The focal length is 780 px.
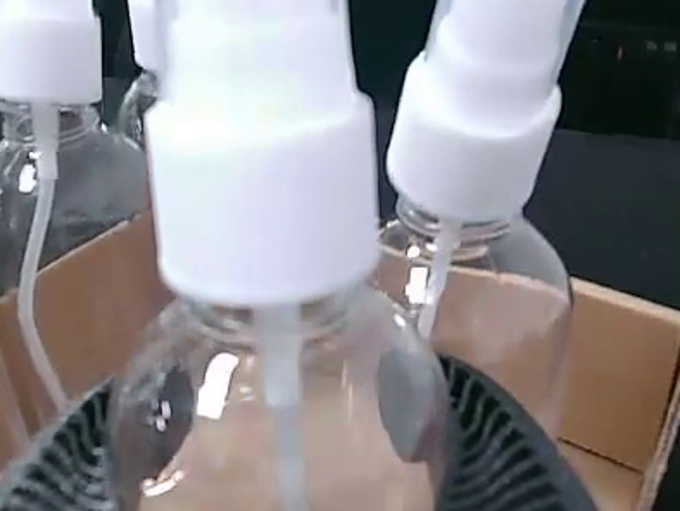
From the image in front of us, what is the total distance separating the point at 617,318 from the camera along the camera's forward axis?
7.57 inches

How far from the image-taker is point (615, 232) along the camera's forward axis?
0.29 m

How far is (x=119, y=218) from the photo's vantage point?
17.8 centimetres

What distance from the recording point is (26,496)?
92 mm

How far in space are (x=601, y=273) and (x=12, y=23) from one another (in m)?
0.20

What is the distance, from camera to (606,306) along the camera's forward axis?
7.62 inches

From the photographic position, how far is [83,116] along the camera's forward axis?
0.540ft

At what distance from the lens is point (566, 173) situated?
1.065ft

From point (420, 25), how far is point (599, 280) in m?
0.49

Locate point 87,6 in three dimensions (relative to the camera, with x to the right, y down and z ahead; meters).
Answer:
(-0.051, -0.050, 0.155)

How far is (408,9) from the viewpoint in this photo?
0.69 meters

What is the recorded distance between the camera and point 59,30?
15.1 centimetres

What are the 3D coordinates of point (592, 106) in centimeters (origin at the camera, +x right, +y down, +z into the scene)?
(54.0, -32.0, 167.7)

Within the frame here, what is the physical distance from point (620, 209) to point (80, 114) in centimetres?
21.3

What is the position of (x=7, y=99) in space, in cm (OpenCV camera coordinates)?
(-6.6, -3.1, 15.5)

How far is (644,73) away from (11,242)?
1.65 meters
